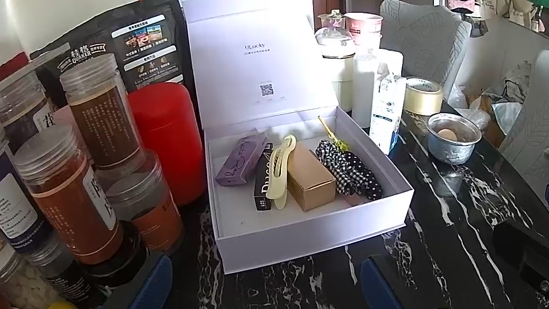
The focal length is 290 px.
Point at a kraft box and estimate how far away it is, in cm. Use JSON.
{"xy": [310, 172], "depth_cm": 36.1}
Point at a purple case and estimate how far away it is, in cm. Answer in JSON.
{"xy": [241, 160], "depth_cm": 40.5}
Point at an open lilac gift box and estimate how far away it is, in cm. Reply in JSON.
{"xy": [312, 236], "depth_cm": 29.9}
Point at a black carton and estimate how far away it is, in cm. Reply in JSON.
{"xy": [264, 184], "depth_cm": 37.1}
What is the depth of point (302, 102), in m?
0.456
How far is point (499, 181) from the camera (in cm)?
36.1
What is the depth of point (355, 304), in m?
0.262
